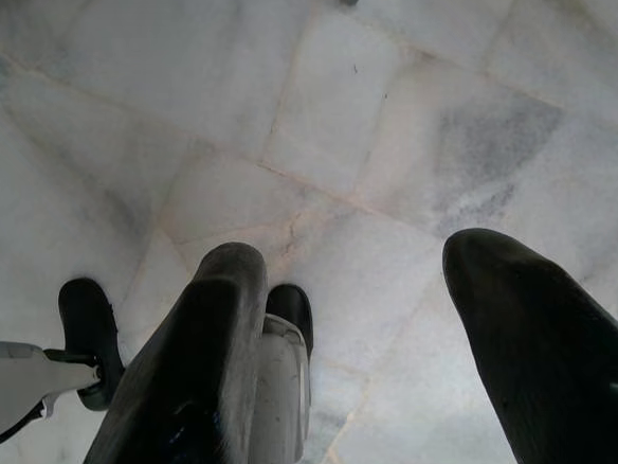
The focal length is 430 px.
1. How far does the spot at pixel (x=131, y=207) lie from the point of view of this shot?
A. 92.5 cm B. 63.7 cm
B.
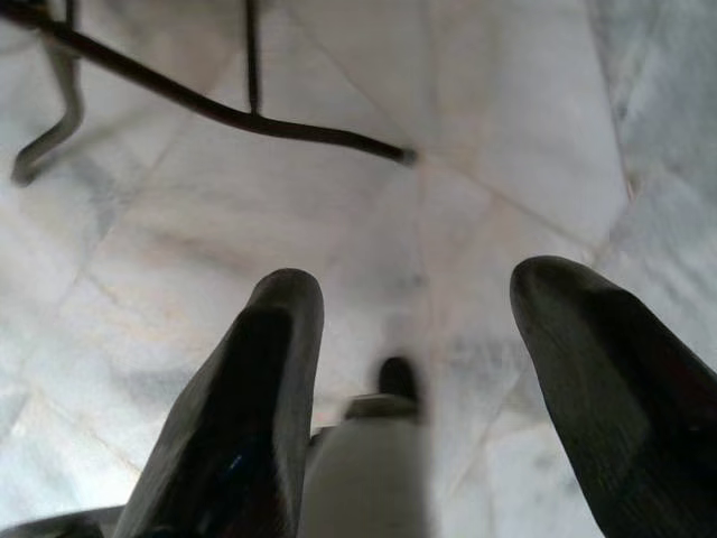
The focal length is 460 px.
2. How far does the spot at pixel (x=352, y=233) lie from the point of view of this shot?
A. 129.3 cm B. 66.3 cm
B.
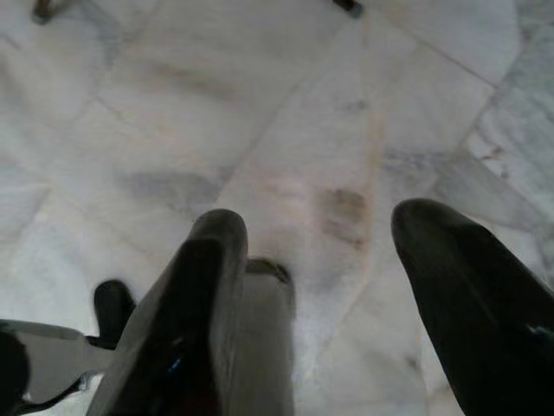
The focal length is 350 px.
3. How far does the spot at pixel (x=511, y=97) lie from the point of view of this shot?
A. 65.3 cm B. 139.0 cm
A.
